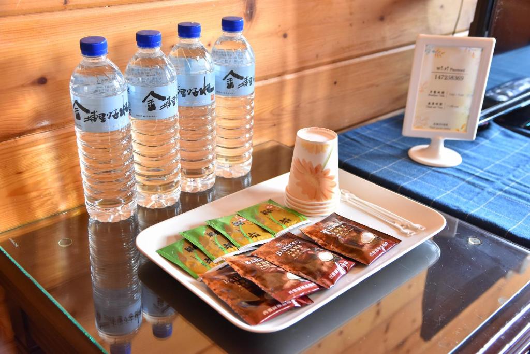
Prompt: From this vantage point, how far off is the white frame stand at pixel (439, 135) (inches)? Round it.
Response: 50 inches

Prompt: Estimate how far from the lens the surface at (157, 88) is. Give it in inches. Round it.
Response: 38 inches

Prompt: What's the distance from my viewpoint to the brown coffee sachet at pixel (248, 296) (inches)? Round it.
Response: 34 inches

Prompt: Please report the distance between the lens and the plastic water bottle at pixel (103, 133). Give it in inches. Round it.
Response: 38 inches

Prompt: Please report the distance between the lens and the surface at (204, 137). Give it in inches. Round it.
Response: 43 inches

Prompt: What's the camera's distance to the surface at (31, 146) (inches)? Round it.
Response: 39 inches

Prompt: Distance between the plastic water bottle at pixel (103, 133) and the brown coffee sachet at pixel (248, 296) please
Give it in inches. Round it.
Response: 11 inches

